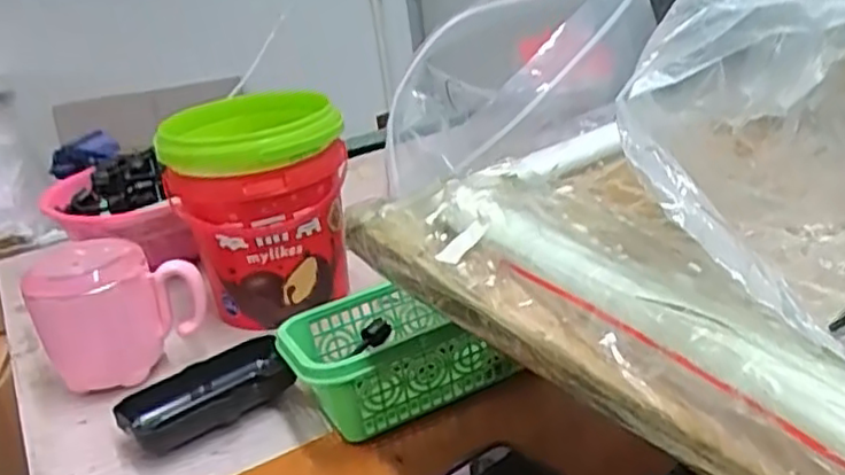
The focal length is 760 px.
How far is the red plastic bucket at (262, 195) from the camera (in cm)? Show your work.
Opposite edges: (250, 94), (250, 330)
Actual span ≈ 18.5 cm
Apparent span = 330 - 94 = 236 px
Distance from the camera = focal length * actual span / apparent span = 760 * 18.5 / 236 = 59.6 cm
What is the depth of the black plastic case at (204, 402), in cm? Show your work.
Opposite edges: (125, 433), (281, 357)
Actual span ≈ 11.1 cm
Apparent span = sqrt((281 - 125)^2 + (433 - 357)^2) = 174 px
Distance from the camera = focal length * actual span / apparent span = 760 * 11.1 / 174 = 48.5 cm
